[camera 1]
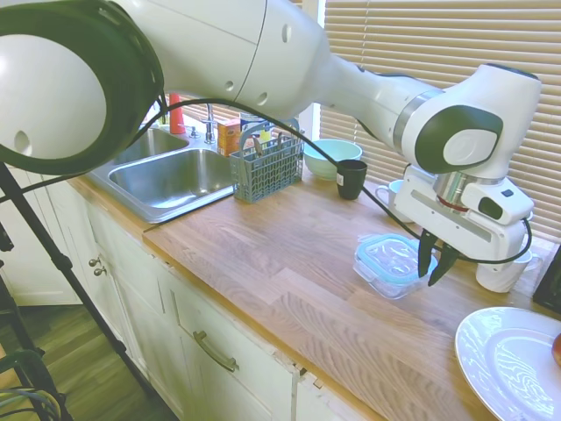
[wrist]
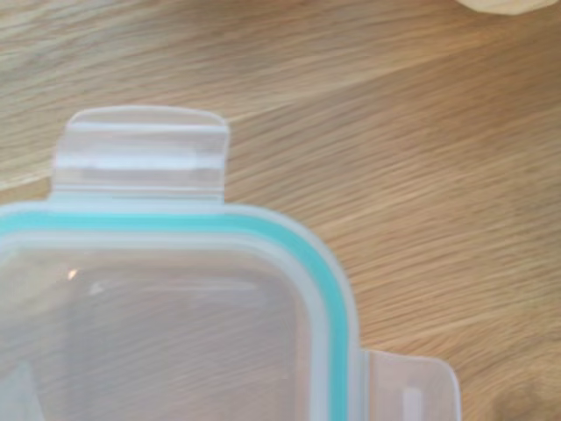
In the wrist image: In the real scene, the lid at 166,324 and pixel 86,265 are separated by 1.6 in, point to point.
